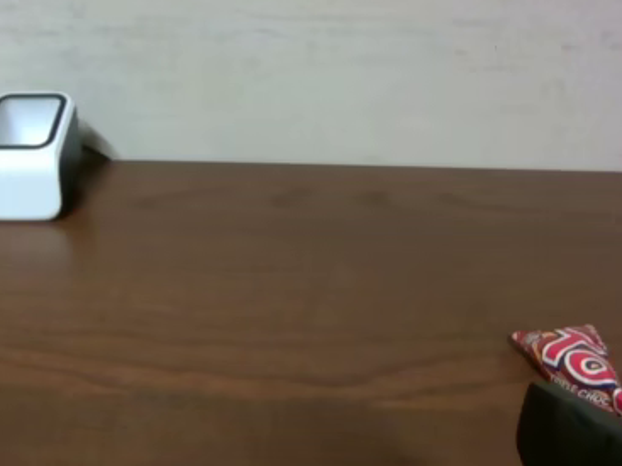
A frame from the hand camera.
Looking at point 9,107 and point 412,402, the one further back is point 9,107.
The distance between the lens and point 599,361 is 33.9 cm.
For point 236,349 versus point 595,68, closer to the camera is point 236,349.
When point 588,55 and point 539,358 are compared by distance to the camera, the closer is point 539,358.
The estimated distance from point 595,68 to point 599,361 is 35.5 cm.
